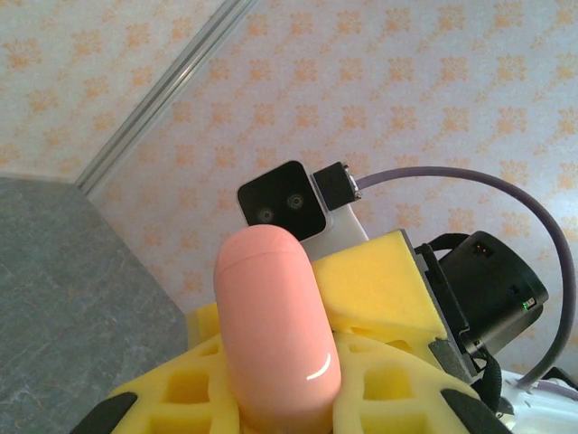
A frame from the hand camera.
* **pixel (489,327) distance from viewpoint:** 8.0 in
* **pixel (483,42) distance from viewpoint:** 25.8 in
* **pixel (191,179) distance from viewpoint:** 30.7 in
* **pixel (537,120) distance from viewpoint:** 25.3 in
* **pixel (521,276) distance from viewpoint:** 7.8 in
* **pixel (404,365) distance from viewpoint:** 2.7 in
